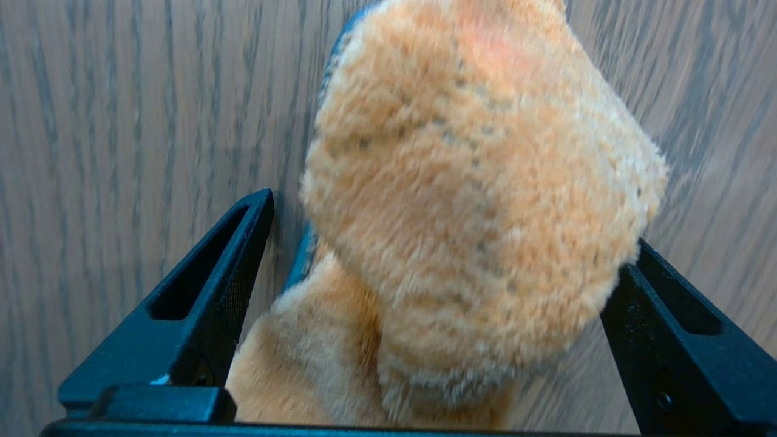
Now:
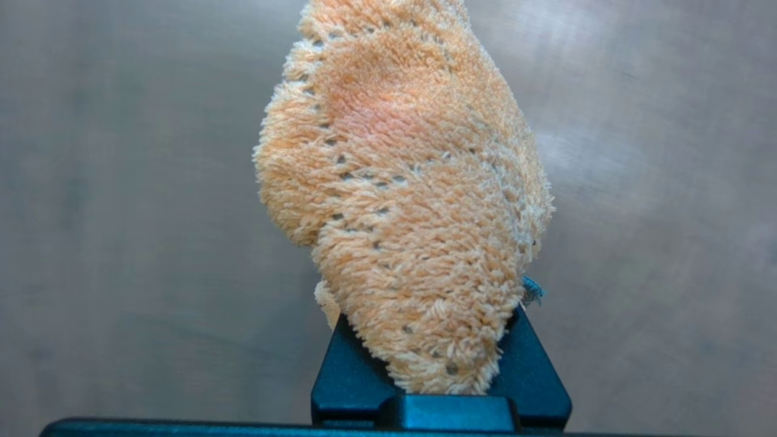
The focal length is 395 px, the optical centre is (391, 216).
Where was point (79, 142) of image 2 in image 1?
out of view
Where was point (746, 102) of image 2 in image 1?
out of view
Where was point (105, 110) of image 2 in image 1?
out of view
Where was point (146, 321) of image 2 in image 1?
out of view
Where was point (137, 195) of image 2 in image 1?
out of view
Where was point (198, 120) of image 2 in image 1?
out of view
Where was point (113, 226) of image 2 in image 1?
out of view
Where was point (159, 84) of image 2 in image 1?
out of view
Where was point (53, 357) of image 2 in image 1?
out of view
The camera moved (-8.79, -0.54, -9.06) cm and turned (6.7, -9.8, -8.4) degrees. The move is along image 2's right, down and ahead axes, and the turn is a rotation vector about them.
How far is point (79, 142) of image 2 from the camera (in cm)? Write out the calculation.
In image 1: out of view, so can't triangulate
Depth by eye ≈ 23.0 cm
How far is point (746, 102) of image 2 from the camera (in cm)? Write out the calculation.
In image 1: out of view, so can't triangulate
Depth by eye ≈ 16.7 cm
